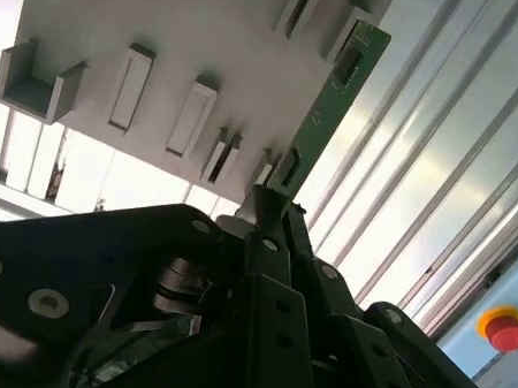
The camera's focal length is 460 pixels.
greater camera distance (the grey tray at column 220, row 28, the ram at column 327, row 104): grey tray
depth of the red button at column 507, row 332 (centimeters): 36.2
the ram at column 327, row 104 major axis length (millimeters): 63
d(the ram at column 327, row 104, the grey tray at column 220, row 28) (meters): 0.164
